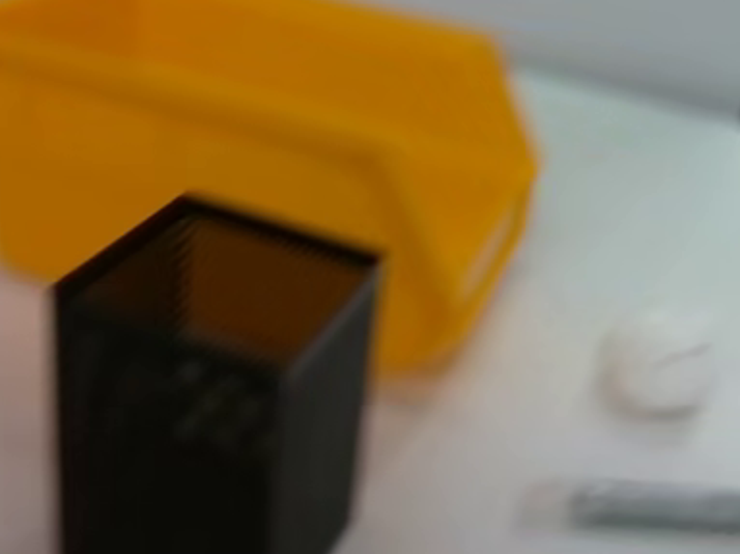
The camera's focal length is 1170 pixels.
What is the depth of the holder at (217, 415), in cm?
34.2
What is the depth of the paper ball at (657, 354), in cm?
47.2
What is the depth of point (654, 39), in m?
0.844
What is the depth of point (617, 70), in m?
0.857
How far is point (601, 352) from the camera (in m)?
0.531
